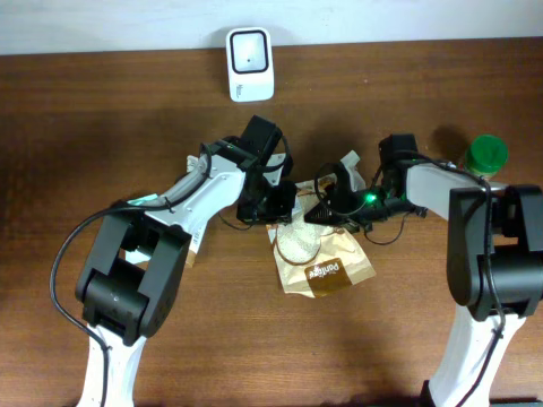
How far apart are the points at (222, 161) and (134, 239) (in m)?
0.168
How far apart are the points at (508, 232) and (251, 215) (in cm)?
40.4
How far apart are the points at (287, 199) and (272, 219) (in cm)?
4.9
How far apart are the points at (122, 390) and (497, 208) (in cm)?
48.7
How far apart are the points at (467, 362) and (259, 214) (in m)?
0.380
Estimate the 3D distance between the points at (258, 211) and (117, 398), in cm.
35.5
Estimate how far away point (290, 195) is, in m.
0.839
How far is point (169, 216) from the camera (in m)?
0.545
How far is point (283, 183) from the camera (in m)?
0.855
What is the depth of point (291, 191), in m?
0.841
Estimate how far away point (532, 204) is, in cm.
54.0
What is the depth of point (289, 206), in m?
0.832
